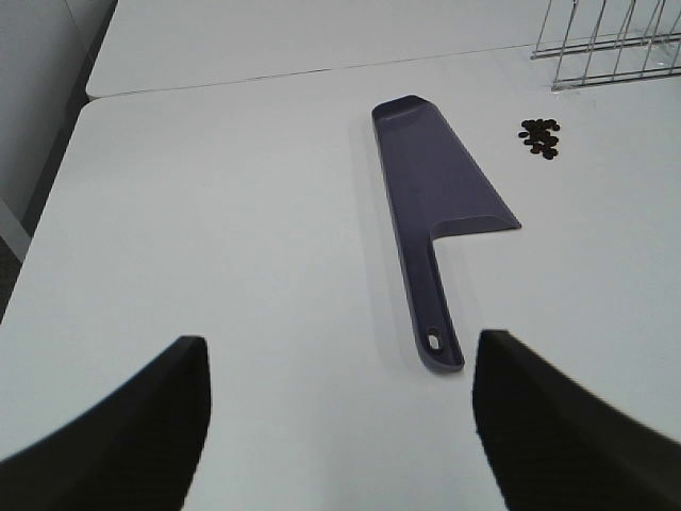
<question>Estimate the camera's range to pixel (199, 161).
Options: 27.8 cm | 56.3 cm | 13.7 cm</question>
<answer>56.3 cm</answer>
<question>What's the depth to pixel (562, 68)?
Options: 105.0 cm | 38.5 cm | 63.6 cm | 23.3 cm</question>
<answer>63.6 cm</answer>
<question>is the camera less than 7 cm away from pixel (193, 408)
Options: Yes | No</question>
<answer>No</answer>
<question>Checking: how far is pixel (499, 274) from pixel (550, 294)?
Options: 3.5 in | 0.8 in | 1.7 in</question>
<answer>1.7 in</answer>
